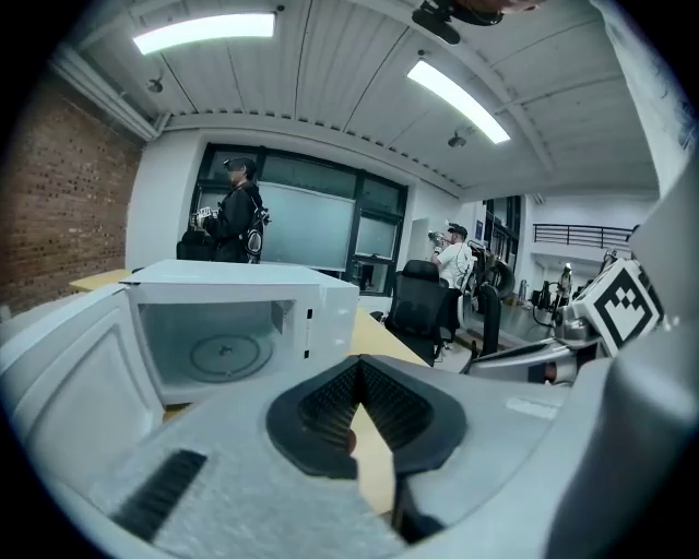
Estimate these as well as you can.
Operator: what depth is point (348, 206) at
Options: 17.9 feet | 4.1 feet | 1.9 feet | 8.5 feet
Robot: 8.5 feet
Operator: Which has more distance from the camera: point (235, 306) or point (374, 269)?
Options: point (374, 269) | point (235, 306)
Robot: point (374, 269)
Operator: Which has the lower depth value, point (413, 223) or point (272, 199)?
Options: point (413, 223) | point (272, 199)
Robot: point (272, 199)
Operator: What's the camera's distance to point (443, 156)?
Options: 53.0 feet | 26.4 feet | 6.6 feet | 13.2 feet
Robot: 6.6 feet
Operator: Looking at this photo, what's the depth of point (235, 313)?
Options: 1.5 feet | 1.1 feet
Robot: 1.5 feet
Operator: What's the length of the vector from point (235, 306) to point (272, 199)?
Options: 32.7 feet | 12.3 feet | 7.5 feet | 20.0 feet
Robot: 7.5 feet
